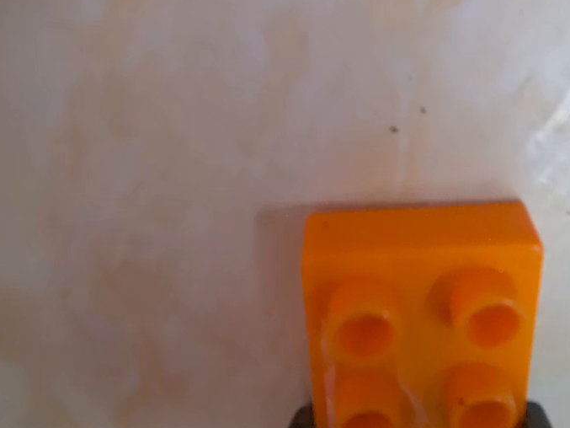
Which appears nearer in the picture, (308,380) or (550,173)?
(550,173)

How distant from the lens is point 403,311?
0.074 m

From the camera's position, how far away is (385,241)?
73mm

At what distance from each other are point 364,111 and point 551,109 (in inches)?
0.98

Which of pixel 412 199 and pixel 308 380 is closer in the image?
pixel 412 199

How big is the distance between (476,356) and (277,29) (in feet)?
0.155

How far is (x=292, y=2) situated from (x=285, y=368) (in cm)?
5.7

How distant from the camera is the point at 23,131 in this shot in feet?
0.269

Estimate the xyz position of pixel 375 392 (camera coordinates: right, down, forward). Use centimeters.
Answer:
(1.2, 2.1, 7.7)

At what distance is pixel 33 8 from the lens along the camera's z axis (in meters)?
0.072

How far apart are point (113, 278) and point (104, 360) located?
0.62 inches

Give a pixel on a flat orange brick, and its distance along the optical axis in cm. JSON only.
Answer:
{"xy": [424, 314], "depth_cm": 7.4}

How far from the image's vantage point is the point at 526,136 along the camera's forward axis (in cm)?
7.1

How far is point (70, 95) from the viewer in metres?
0.078

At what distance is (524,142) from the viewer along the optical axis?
0.236 feet

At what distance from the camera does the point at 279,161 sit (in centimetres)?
7.9

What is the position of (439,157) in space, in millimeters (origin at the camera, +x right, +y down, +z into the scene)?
(21, -7, 75)

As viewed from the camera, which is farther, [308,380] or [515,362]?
[308,380]
